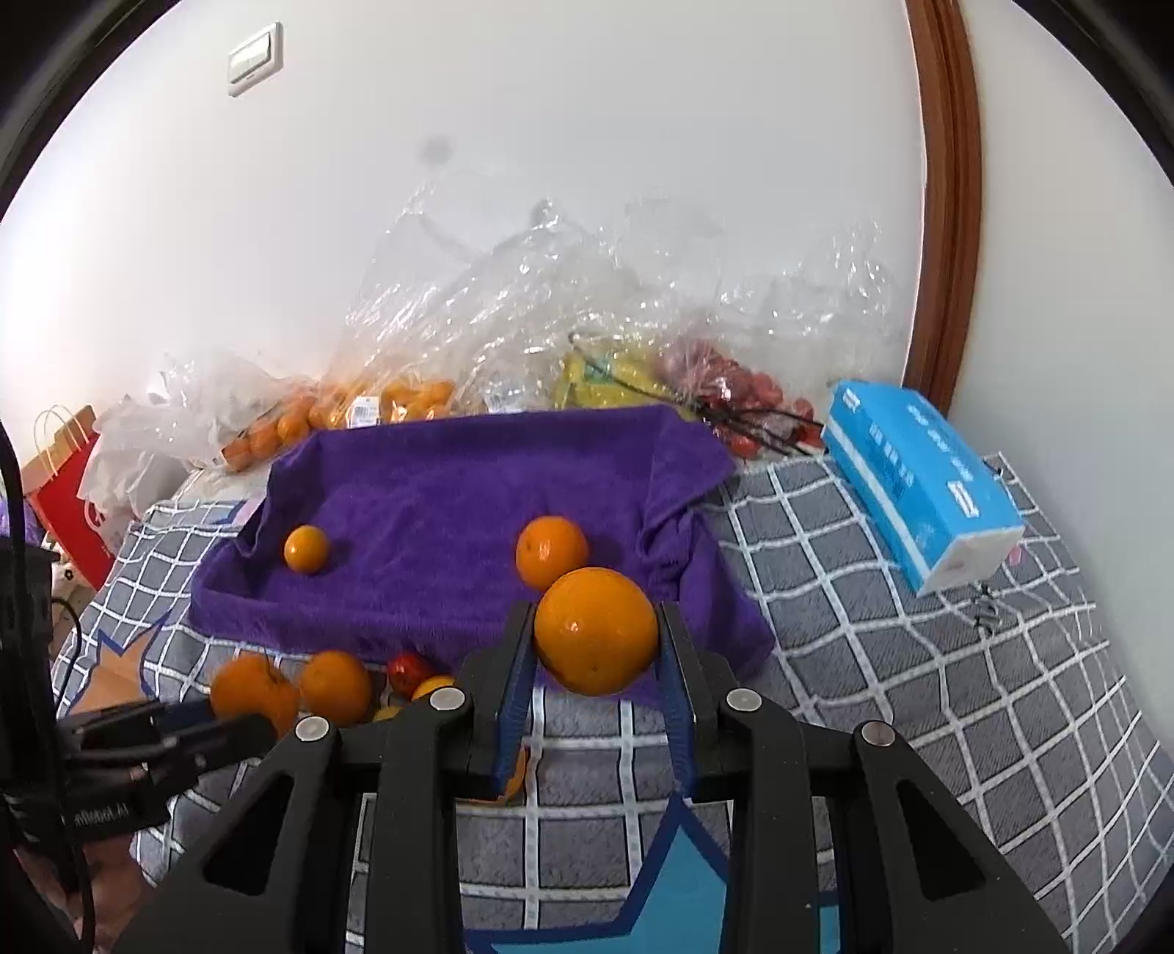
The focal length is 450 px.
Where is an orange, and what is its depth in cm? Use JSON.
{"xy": [596, 634], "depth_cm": 9.8}
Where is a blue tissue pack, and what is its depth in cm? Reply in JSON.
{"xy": [947, 518], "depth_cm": 19.3}
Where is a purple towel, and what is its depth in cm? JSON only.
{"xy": [422, 511], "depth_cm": 32.1}
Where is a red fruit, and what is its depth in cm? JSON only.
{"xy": [409, 671], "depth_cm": 20.1}
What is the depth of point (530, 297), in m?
0.374
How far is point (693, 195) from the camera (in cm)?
37.4
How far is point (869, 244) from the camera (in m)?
0.323
